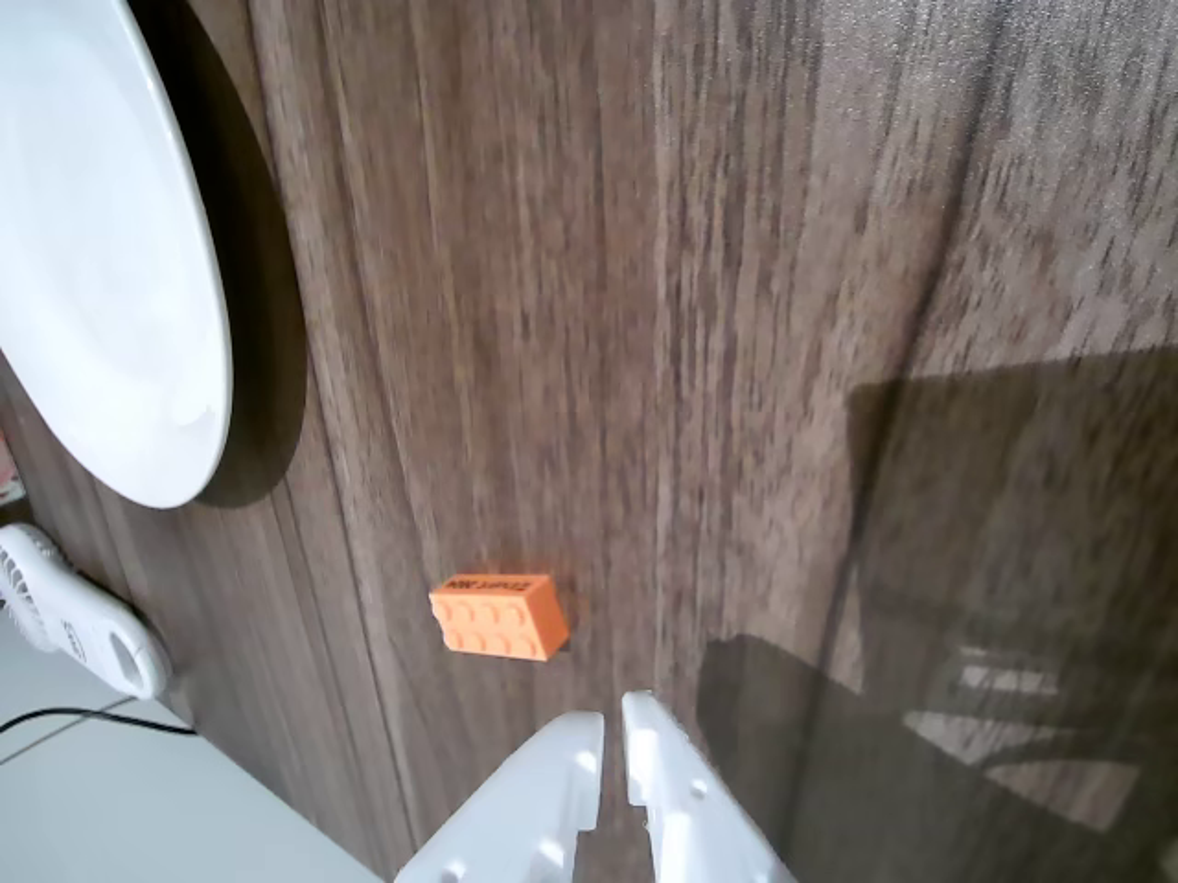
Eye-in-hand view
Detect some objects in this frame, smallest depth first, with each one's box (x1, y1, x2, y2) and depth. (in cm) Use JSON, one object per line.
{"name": "orange toy brick", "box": [431, 574, 569, 660], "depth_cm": 15.2}
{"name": "white plate", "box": [0, 0, 232, 508], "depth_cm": 23.6}

